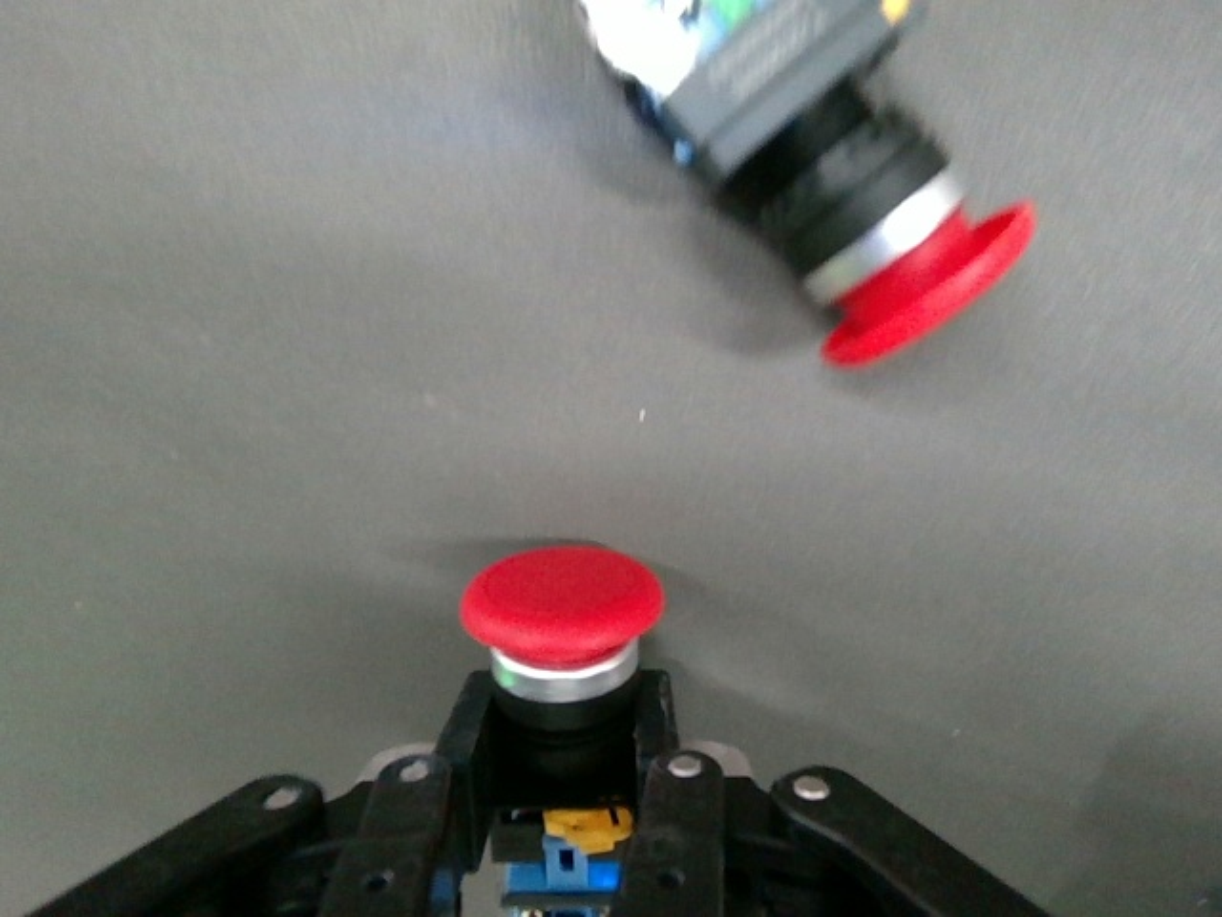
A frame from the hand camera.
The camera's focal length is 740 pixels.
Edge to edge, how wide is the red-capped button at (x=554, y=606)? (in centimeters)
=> ~3.8 cm
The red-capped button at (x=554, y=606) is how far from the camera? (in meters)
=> ~0.137 m
